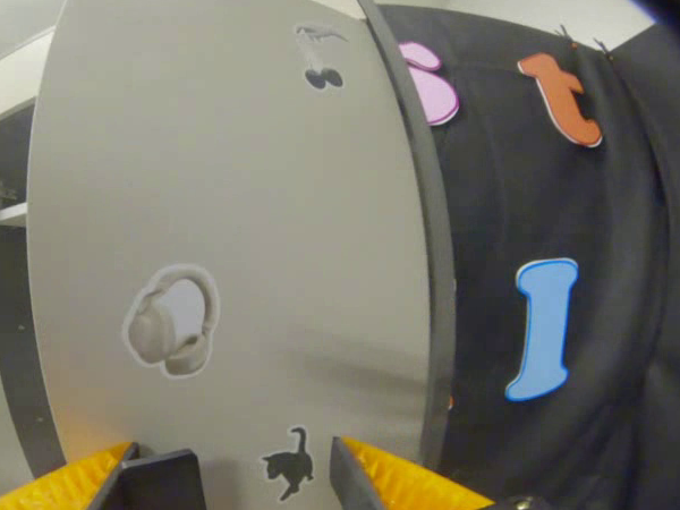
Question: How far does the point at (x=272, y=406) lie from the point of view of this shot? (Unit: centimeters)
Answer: 15.3 centimeters.

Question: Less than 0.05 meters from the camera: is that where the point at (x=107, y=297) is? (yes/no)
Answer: No.

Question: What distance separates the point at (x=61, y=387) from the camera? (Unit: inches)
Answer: 3.9 inches.

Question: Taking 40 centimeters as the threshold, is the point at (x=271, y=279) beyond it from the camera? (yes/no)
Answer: No.

